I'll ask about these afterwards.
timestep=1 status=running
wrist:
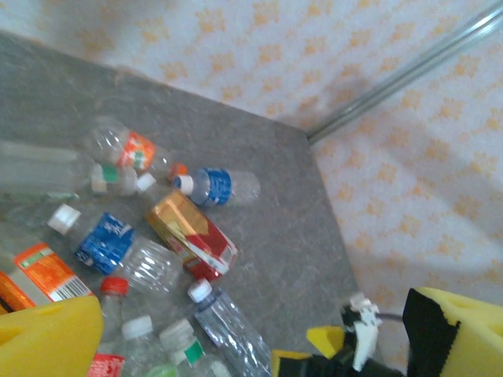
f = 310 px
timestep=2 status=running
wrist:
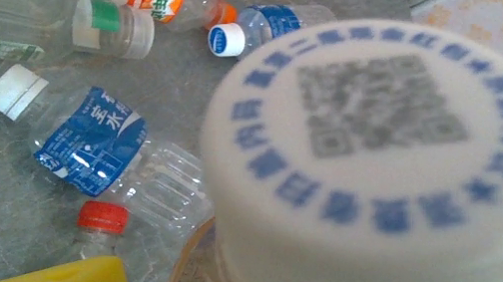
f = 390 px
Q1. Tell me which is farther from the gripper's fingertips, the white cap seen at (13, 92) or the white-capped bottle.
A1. the white-capped bottle

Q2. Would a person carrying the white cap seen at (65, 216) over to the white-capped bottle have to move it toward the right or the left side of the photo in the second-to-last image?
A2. right

